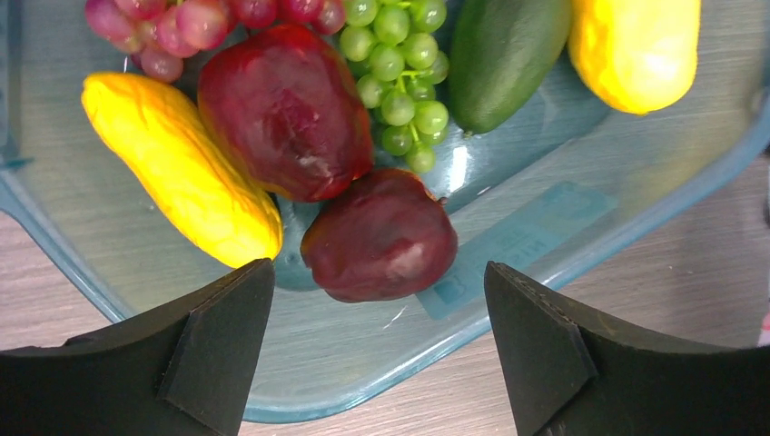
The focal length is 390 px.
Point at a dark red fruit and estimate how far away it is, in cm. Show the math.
Location: (378, 249)
Edges: (323, 287), (435, 200)
Size in the image = √((435 - 323)² + (287 - 200)²) = 142 px
Real size ≈ 7.5 cm
Distance from the camera = focal length × real size / size in the image = 390 × 7.5 / 142 = 20.6 cm
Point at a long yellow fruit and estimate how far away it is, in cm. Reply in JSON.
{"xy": [212, 203], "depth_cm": 19.5}
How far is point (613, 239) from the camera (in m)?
0.20
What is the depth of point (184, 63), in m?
0.20
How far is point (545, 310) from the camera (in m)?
0.10
